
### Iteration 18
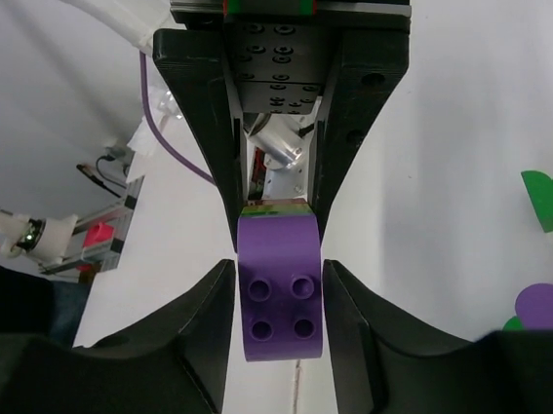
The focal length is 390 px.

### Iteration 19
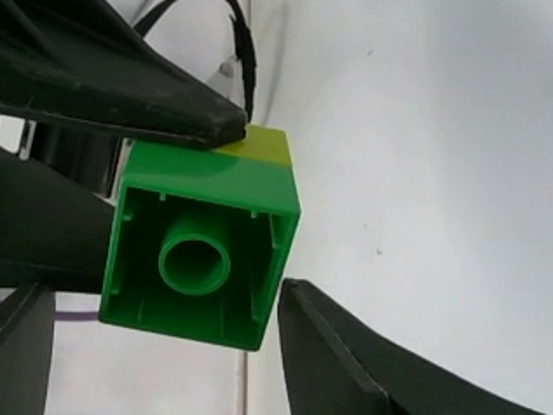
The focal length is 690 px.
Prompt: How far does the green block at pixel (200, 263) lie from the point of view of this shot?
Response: Roughly 12.9 centimetres.

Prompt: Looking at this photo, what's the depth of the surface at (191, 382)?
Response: Roughly 52.4 centimetres.

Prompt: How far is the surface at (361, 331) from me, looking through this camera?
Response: Roughly 11.2 centimetres.

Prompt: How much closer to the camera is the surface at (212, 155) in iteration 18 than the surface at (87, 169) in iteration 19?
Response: 30.5 centimetres.

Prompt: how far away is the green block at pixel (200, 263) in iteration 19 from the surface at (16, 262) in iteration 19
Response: Roughly 4.3 centimetres.

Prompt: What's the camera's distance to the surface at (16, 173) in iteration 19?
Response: Roughly 17.4 centimetres.

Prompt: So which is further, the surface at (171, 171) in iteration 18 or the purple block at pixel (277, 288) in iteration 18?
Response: The surface at (171, 171) in iteration 18.

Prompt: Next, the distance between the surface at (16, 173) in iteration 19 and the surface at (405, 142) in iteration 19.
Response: Roughly 25.0 centimetres.

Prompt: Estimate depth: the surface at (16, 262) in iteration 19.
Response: Roughly 14.1 centimetres.

